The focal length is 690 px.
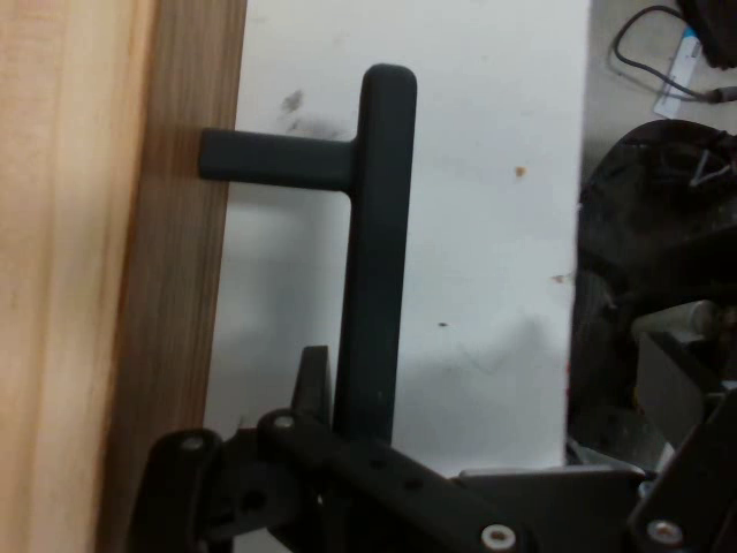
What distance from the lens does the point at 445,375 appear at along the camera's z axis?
0.239 metres

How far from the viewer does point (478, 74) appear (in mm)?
252

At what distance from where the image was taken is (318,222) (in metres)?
0.243

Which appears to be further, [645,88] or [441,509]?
[645,88]

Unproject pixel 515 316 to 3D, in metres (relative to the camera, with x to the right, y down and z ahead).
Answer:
(0.051, 0.014, 0.243)

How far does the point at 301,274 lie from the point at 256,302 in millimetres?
18

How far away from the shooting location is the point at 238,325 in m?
0.237

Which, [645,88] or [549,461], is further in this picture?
[645,88]

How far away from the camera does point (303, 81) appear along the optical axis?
0.248 metres

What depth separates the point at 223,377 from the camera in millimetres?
235

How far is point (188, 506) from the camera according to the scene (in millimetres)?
107

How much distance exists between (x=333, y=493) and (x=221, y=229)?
13.2cm

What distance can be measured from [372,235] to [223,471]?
62 millimetres

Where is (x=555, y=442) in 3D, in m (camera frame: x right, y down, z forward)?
(0.063, 0.057, 0.239)

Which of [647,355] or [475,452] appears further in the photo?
[475,452]

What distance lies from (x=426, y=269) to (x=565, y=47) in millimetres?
96

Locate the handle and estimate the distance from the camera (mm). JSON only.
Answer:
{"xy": [375, 254], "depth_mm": 160}

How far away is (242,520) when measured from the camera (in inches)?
4.68
